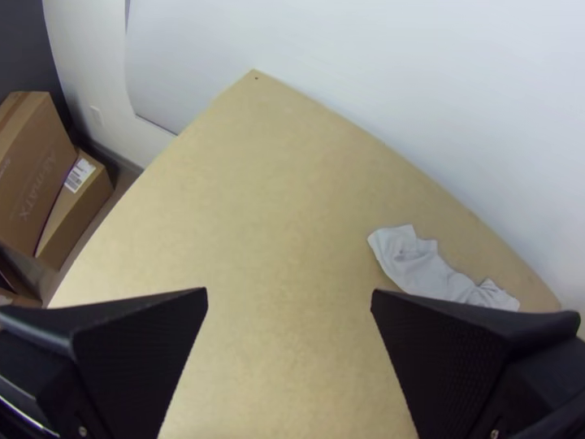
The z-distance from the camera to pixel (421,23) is 34 cm.
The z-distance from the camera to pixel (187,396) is 26 cm.
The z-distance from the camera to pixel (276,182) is 42 cm.
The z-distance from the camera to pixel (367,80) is 47 cm.
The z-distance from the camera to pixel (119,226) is 32 cm.
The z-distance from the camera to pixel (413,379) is 7 cm.
